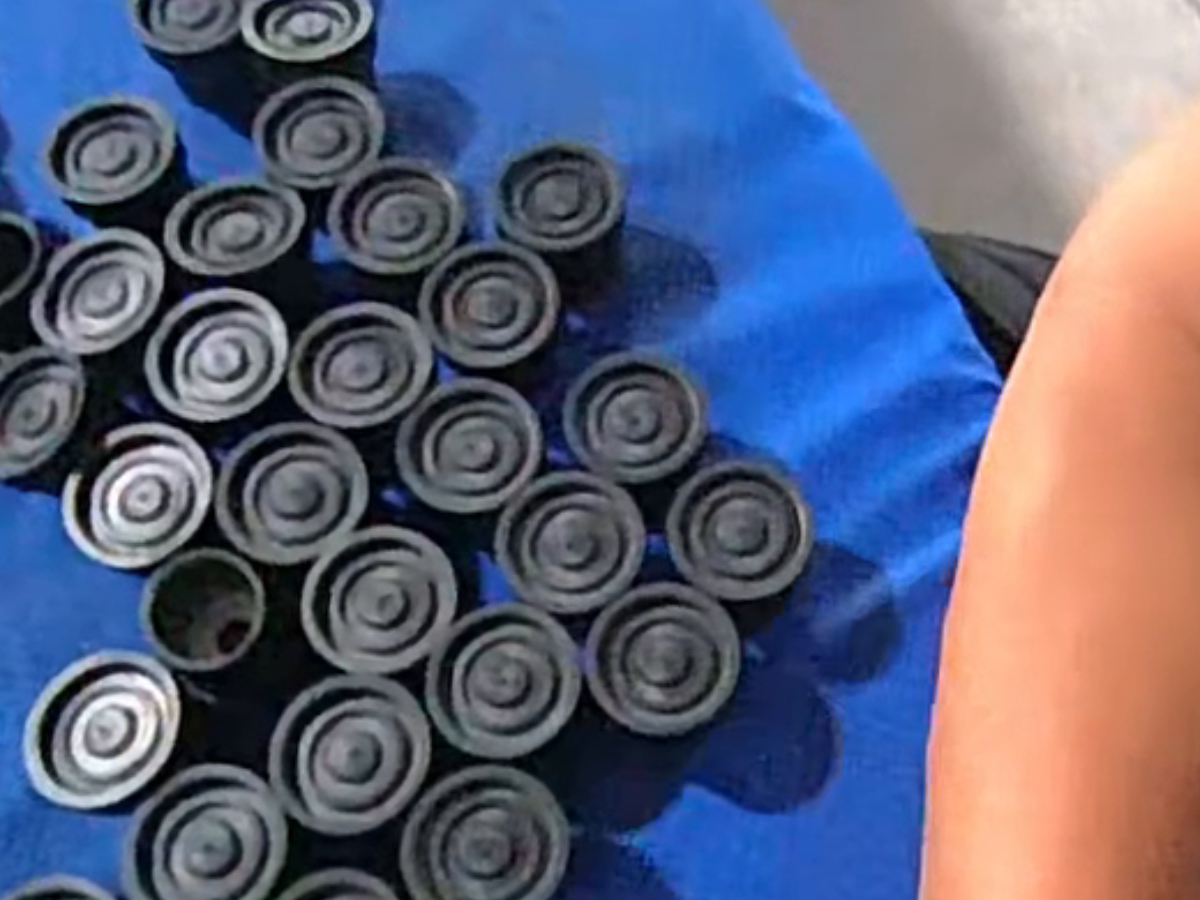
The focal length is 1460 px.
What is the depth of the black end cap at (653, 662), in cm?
35.8
